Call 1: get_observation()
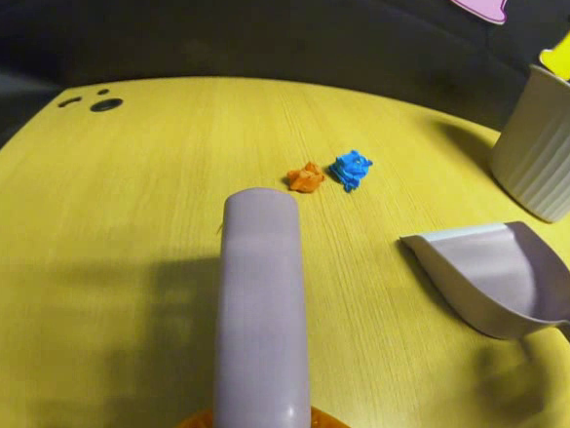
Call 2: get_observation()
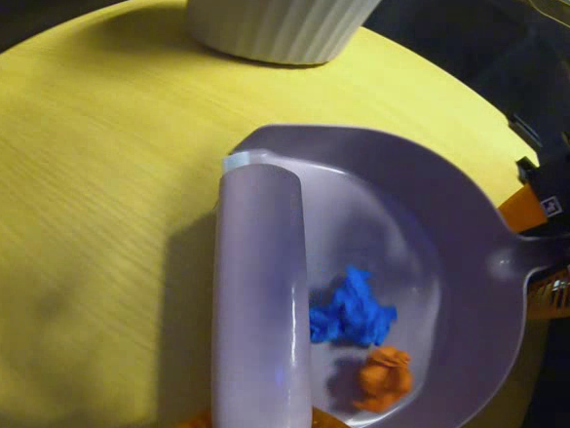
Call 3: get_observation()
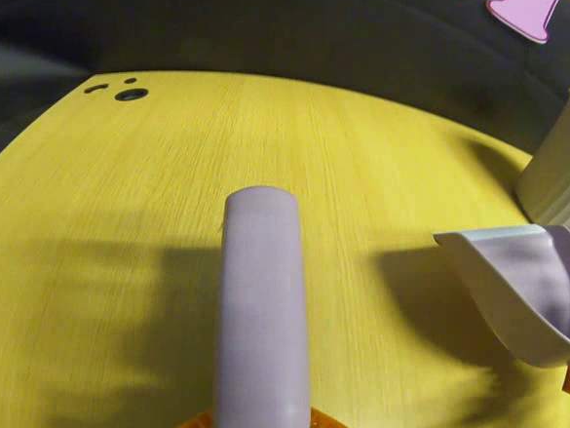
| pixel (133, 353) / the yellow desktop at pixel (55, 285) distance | 0.092 m |
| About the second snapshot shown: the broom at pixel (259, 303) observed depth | 0.108 m |
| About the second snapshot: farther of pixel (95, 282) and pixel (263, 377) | pixel (95, 282) |
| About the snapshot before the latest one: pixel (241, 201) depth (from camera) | 0.135 m |
